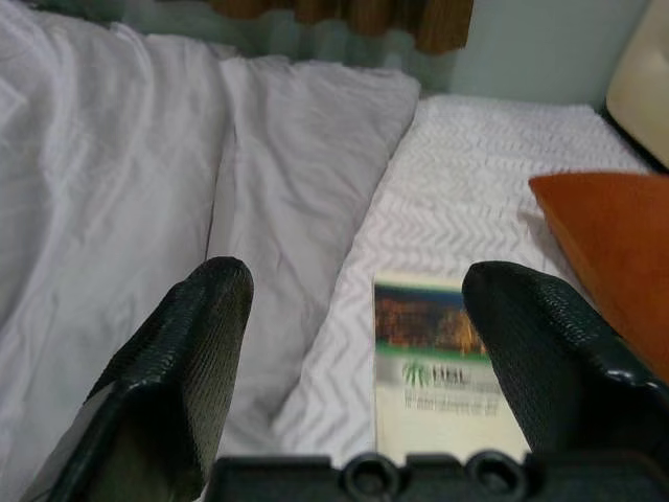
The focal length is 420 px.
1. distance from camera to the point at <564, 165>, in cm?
Depth: 74.4 cm.
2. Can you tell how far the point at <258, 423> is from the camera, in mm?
Around 332 mm.
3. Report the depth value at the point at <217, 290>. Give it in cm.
8.0 cm or so.
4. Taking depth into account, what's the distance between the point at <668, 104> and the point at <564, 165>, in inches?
Just about 8.5 in.
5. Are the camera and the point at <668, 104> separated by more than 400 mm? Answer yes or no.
Yes
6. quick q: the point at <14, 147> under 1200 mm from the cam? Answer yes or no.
Yes
